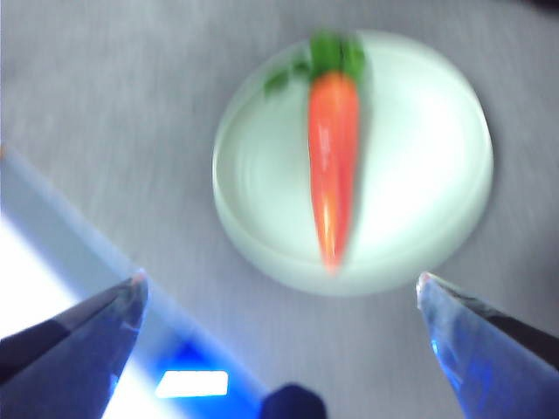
Need the farther of the plate seen at column 419, row 175 and the spot at column 88, row 51 from the camera. Tell me briefly. -> The more distant is the spot at column 88, row 51.
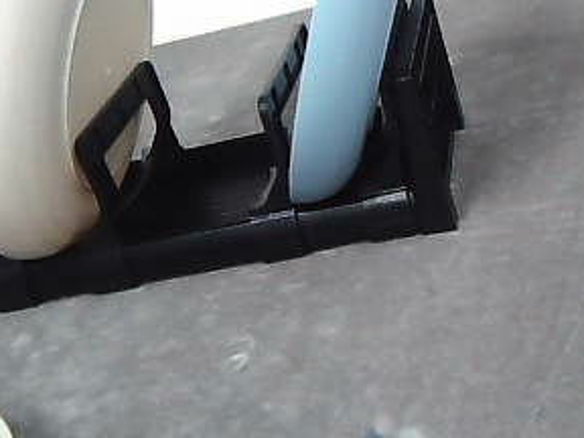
Need the farther of the spot at column 414, row 416 and the rack seen at column 203, row 224 from the camera. Tell me briefly. -> The more distant is the rack seen at column 203, row 224.
